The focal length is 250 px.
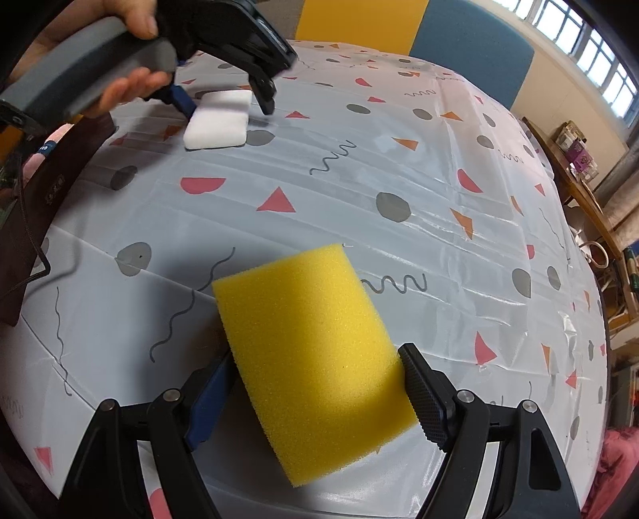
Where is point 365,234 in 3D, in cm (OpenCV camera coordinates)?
(3.4, -3.2, 16.9)

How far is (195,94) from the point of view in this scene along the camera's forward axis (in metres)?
0.232

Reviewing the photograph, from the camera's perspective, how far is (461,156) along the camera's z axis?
0.768 feet

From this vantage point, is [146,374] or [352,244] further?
[352,244]

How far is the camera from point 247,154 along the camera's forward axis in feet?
0.612

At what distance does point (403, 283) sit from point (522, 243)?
169mm

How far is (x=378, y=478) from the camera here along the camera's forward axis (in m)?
0.102

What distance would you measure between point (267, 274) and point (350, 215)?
0.088m

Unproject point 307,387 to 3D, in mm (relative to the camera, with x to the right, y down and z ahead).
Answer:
(-4, 44, 92)

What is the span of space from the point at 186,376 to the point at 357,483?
0.365 feet

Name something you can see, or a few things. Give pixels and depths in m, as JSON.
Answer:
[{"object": "patterned tablecloth", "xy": [399, 168], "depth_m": 0.209}, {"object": "yellow sponge", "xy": [316, 351], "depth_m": 0.099}]

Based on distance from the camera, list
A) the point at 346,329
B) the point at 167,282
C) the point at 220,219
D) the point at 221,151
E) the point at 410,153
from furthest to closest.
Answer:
the point at 410,153 > the point at 221,151 > the point at 220,219 > the point at 167,282 > the point at 346,329

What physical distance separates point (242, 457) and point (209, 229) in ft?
0.462

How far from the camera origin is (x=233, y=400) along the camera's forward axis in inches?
4.41

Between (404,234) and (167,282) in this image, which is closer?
(167,282)

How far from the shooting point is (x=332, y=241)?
162 millimetres

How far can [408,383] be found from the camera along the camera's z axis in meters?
0.094

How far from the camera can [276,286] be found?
0.368 feet
